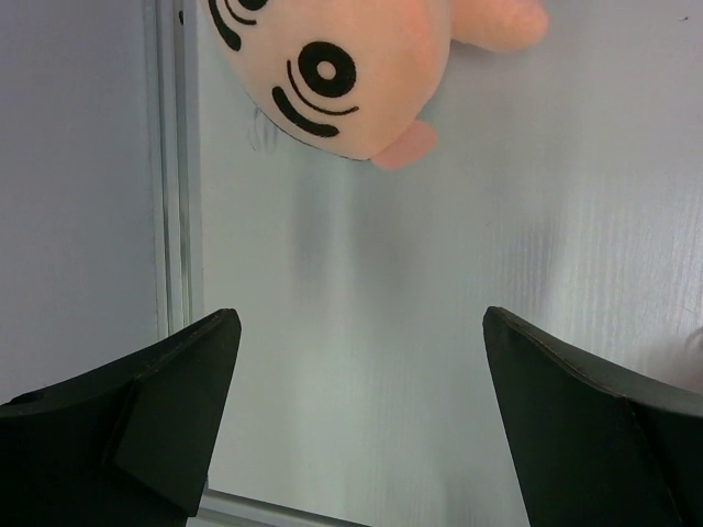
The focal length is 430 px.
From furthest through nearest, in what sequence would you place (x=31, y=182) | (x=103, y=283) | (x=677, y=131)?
1. (x=103, y=283)
2. (x=31, y=182)
3. (x=677, y=131)

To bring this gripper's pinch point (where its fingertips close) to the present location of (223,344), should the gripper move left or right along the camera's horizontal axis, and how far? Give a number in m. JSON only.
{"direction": "left", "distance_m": 0.043}

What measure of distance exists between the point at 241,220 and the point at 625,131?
22.1 centimetres

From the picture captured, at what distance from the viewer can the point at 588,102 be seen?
213 mm

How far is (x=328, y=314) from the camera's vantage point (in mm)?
268

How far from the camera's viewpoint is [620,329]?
0.733 feet

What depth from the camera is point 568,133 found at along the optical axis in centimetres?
21.8

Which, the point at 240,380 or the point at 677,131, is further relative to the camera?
the point at 240,380

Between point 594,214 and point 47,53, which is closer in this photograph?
point 594,214

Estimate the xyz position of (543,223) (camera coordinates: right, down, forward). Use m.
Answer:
(0.099, -0.022, 0.227)

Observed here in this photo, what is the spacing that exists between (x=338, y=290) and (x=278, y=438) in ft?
0.37

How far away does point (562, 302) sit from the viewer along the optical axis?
0.752 feet

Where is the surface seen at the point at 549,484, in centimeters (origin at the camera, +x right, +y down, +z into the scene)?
(4.4, 5.0, 9.6)

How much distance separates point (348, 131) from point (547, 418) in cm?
13.3

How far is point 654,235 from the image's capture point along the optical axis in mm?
213

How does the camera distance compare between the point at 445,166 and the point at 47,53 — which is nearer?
the point at 445,166

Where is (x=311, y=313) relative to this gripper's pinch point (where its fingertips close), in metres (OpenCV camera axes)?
(-0.030, 0.012, 0.122)

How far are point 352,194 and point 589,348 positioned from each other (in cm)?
15.6

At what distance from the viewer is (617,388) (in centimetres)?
7.8

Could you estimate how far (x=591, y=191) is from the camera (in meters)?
0.22

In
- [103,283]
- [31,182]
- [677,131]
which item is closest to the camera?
[677,131]

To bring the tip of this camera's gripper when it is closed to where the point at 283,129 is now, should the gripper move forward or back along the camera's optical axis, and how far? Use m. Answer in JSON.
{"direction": "forward", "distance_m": 0.047}

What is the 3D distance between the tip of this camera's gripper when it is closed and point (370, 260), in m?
0.11

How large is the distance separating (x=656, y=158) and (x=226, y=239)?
0.25 meters

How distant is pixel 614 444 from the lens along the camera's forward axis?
0.07 meters

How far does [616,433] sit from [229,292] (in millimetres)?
251

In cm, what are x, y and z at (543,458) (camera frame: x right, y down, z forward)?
(4.4, 4.6, 10.0)
